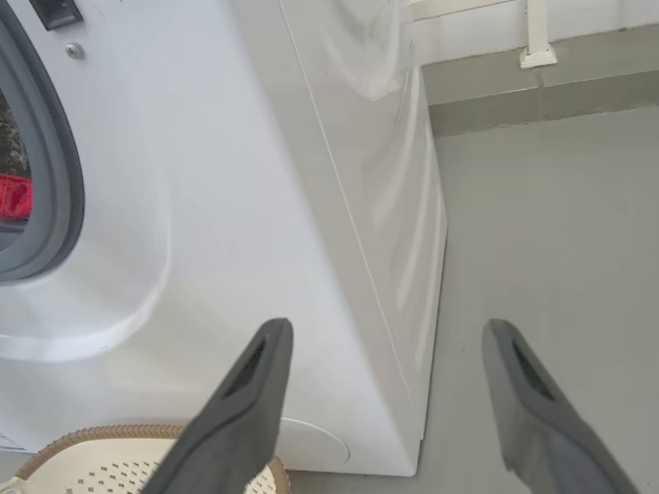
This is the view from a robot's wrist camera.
1. Tell me the distance between the spot at <385, 163> and the spot at <199, 102>. In cm, please. Roughly is fine. Write numbers in words.
Twenty-two centimetres.
2. Please tell me whether the spot at <385, 163> or the spot at <199, 102> is farther from the camera.
The spot at <385, 163>.
3. Of the spot at <241, 450> and the spot at <505, 297>, which sits deeper in the scene?
The spot at <505, 297>.
4. What's the depth to the spot at <581, 61> (cm)? Roughly is fine. Write numbers in words.
One hundred one centimetres.
5. How far does the spot at <385, 468> lie from the point of view of this shot (cm)? Roughly is fine. Write numbers in words.
Forty-five centimetres.
